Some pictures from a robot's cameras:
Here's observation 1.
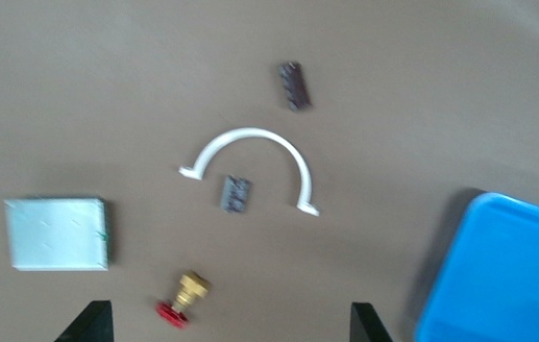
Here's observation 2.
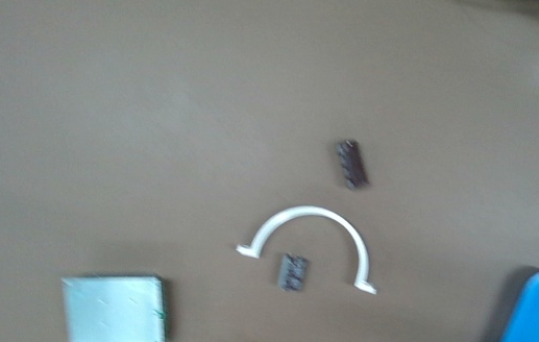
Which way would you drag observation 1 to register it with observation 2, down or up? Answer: down
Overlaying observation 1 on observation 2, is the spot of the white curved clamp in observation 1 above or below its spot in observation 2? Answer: above
